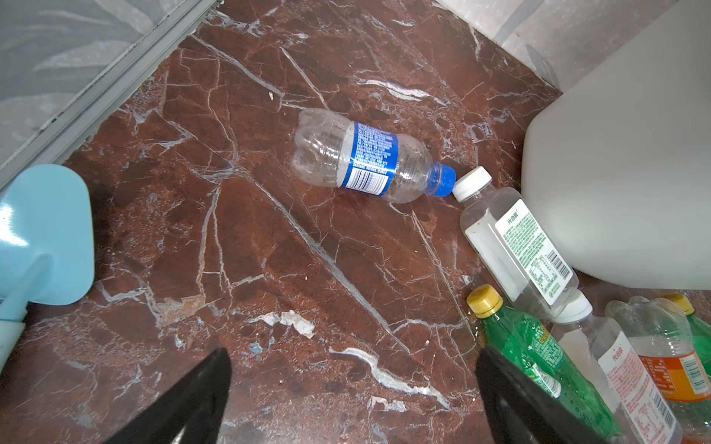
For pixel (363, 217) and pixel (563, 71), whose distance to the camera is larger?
Pixel (563, 71).

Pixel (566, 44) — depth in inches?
Approximately 15.6 inches.

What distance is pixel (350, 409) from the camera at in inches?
Approximately 8.3 inches.

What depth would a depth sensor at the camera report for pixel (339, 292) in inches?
Approximately 9.2 inches.

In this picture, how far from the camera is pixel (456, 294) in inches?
Approximately 10.5 inches.

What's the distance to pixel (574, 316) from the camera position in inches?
Approximately 10.0 inches.

